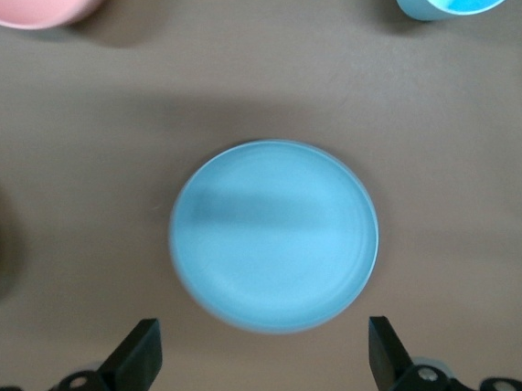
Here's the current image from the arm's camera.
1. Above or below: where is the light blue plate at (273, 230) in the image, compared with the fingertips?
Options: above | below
above
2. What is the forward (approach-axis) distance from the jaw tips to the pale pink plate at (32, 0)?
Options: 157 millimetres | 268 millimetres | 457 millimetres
157 millimetres
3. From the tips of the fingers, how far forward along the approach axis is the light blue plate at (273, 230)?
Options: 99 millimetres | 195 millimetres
195 millimetres
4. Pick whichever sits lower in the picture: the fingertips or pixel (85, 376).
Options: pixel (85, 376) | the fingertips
pixel (85, 376)
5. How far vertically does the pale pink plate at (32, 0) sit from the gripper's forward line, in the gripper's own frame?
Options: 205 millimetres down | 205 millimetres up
205 millimetres up
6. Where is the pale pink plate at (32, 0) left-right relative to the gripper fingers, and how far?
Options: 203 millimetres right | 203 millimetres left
203 millimetres left
